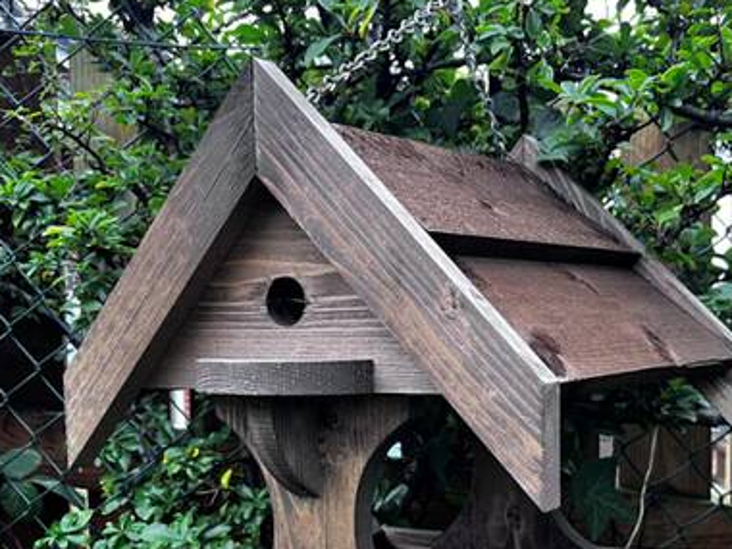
<question>By how much does the camera's distance to the point at [87, 280] exceed its distance to the roof plank seen at [409, 286]? Round it.</question>
<answer>My estimate is 56 cm.</answer>
<question>Depth to the pitched wooden roof seen at [401, 276], please. Round it.</question>
<answer>It's about 115 cm away.</answer>
<question>Any idea how far the roof plank seen at [409, 286] is from the pitched wooden roof seen at [401, 276]? Round it.</question>
<answer>It comes to 1 cm.</answer>
<question>How far from the camera would you say the point at [546, 418] is? Round it.</question>
<answer>That's 107 cm.</answer>
<question>How far is it from the point at [87, 280] over to the point at [449, 372]? Round it.</question>
<answer>Roughly 71 cm.</answer>
